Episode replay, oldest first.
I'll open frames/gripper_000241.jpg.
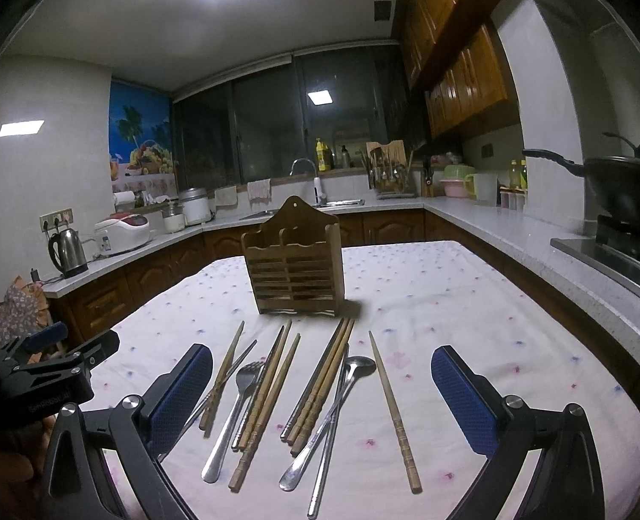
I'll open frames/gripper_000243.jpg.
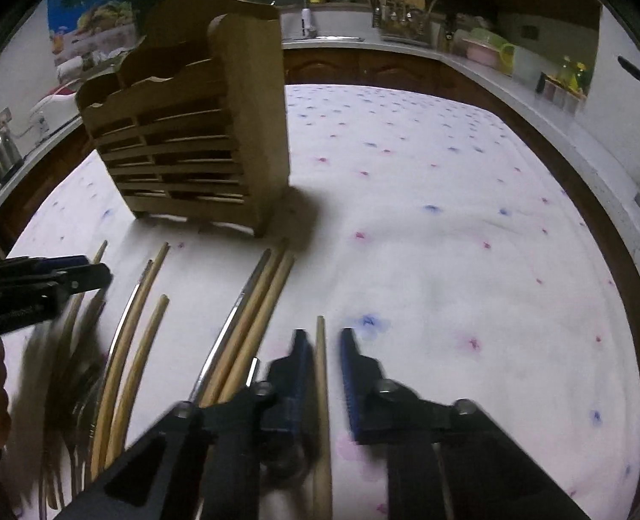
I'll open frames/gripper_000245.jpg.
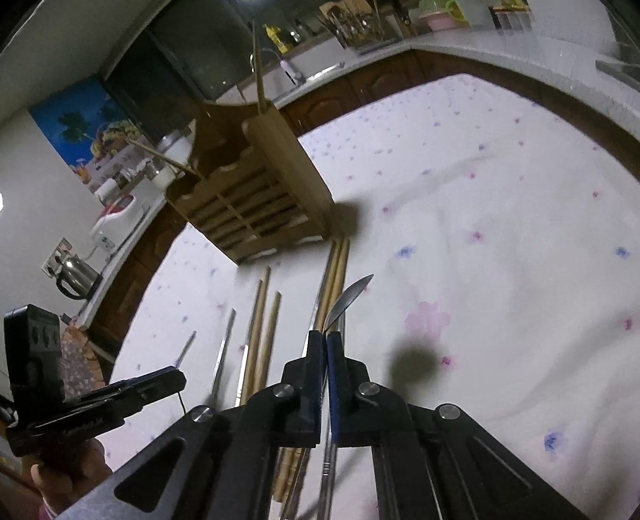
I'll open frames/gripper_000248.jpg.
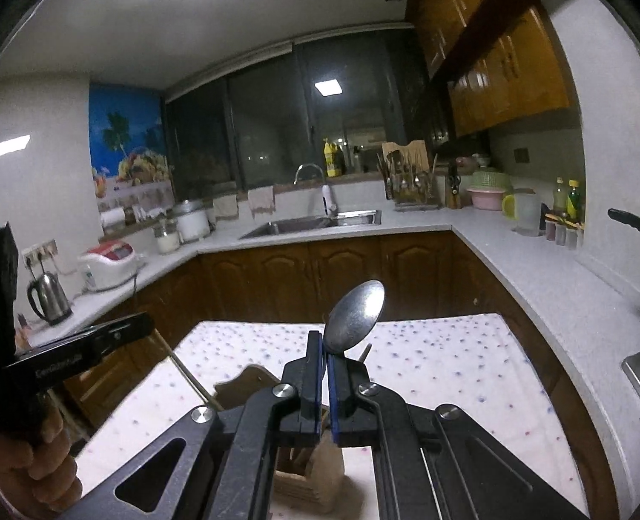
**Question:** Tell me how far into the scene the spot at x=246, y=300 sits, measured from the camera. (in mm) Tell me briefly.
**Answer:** It's roughly 1515 millimeters from the lens.

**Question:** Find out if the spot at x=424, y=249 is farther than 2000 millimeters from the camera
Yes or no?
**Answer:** No

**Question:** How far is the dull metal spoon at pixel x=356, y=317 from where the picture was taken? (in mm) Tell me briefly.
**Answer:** Around 106 millimeters.

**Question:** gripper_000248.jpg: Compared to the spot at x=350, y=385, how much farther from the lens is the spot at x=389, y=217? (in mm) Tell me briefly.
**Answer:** Something like 1307 millimeters.

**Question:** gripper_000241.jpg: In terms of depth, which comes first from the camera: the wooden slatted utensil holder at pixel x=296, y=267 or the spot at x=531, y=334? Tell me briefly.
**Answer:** The spot at x=531, y=334 sits closer.

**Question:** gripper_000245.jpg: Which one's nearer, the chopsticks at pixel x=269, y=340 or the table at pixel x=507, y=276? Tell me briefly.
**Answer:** The table, it seems.

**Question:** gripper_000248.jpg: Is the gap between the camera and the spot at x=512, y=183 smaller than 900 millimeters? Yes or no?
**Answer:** No

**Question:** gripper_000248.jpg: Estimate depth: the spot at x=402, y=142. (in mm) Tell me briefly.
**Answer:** About 1653 millimeters.

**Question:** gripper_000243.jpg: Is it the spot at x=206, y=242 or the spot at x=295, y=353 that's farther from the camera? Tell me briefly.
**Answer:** It's the spot at x=206, y=242.

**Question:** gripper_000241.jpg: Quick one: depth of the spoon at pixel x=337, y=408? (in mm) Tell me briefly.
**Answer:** Close to 216 millimeters.

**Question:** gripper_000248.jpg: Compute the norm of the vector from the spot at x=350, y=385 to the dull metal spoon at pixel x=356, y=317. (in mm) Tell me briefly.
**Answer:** I'd say 31 millimeters.

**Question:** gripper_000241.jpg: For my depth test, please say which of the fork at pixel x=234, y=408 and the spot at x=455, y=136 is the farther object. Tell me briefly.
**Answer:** The spot at x=455, y=136 is further away.

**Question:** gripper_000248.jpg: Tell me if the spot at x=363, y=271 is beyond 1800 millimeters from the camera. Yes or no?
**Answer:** No

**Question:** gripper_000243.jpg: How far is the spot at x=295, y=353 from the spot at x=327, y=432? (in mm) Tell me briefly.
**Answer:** Roughly 39 millimeters in a straight line.

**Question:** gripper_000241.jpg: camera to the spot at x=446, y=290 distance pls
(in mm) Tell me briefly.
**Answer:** Maybe 416 millimeters.

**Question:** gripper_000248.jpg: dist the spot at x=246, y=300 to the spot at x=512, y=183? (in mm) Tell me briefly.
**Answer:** They're about 1798 millimeters apart.

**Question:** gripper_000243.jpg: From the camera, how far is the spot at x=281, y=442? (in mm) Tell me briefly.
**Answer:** Looks like 64 millimeters.

